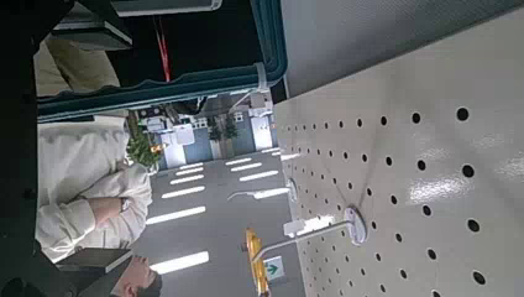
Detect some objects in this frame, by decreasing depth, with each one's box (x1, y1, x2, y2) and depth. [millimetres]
1. green potted plant: [225, 115, 239, 139], 6482 mm
2. green potted plant: [208, 118, 222, 142], 6453 mm
3. metal pegboard hook: [251, 207, 367, 262], 246 mm
4. teal plastic crate: [38, 0, 288, 123], 154 mm

